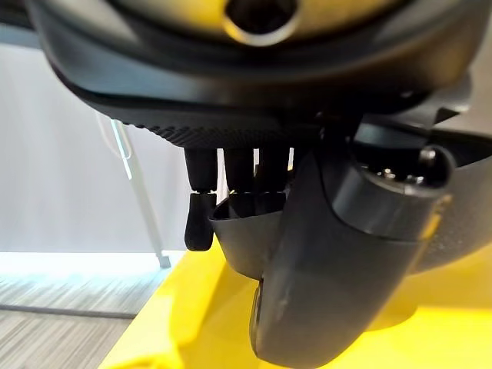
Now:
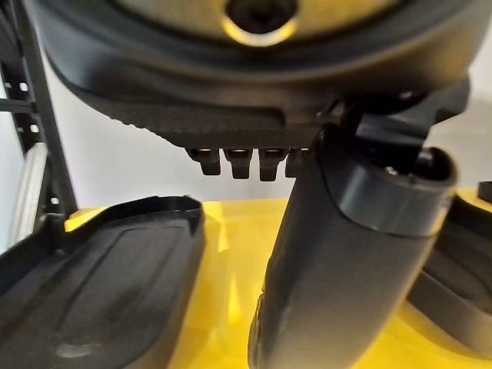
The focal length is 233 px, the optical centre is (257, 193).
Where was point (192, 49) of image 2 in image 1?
on the gripper
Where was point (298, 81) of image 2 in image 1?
on the gripper
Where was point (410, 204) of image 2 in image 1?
on the gripper
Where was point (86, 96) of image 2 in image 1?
on the gripper
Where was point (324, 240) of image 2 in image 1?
on the gripper
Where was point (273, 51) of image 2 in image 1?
on the gripper
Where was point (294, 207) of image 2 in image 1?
on the gripper
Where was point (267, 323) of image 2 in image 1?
on the gripper
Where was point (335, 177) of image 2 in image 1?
on the gripper
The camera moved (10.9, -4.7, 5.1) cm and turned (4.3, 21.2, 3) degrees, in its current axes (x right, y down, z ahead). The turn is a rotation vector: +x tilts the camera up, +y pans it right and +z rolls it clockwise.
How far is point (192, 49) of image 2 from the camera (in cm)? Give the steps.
In image 1: it moves with the camera, so can't triangulate
Estimated depth ≈ 4.6 cm
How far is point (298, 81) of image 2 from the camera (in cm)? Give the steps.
In image 1: it moves with the camera, so can't triangulate
Estimated depth ≈ 4.9 cm
